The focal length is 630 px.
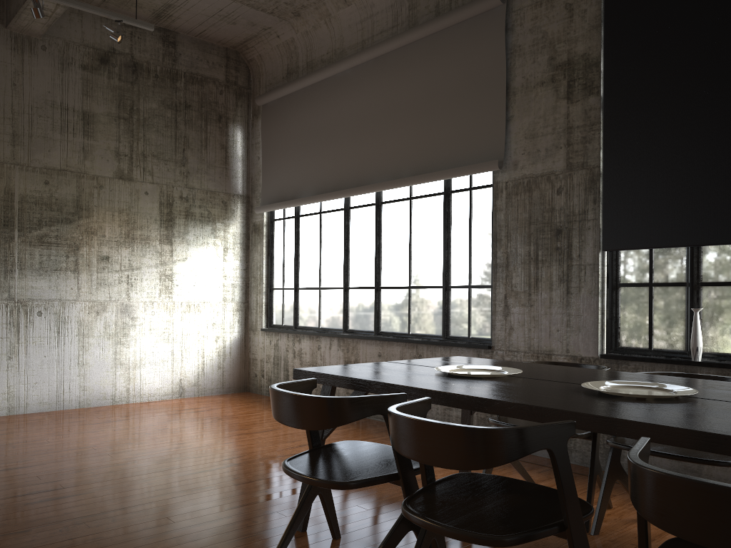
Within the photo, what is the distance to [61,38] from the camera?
8.04 meters

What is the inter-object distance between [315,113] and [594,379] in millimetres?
6071

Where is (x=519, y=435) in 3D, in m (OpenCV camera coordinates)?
(0.55, 0.51, 2.28)

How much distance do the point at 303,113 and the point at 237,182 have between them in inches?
65.7

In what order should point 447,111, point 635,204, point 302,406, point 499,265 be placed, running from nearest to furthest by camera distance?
point 302,406, point 635,204, point 499,265, point 447,111

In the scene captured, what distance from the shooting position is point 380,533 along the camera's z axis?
154 inches

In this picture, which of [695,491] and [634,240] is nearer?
[695,491]

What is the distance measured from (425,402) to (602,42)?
13.6ft

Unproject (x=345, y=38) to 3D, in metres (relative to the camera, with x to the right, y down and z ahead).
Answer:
(-0.25, -3.30, 8.15)

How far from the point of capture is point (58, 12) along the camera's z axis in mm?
7164

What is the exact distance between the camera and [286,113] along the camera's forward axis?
905 centimetres

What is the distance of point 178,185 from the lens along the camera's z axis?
908 centimetres

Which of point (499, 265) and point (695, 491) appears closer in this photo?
point (695, 491)

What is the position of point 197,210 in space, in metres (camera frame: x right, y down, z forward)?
(-2.46, -1.23, 9.27)

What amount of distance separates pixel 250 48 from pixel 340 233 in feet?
11.3

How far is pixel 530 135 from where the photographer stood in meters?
6.04

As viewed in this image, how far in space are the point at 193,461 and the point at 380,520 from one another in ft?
7.12

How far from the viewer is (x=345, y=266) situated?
820 cm

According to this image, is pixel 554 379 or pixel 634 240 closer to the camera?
pixel 554 379

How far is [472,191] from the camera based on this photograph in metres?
6.69

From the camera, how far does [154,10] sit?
27.6 feet

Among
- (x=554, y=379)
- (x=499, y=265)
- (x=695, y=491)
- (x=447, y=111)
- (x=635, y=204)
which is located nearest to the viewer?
(x=695, y=491)

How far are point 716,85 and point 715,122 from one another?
282 millimetres
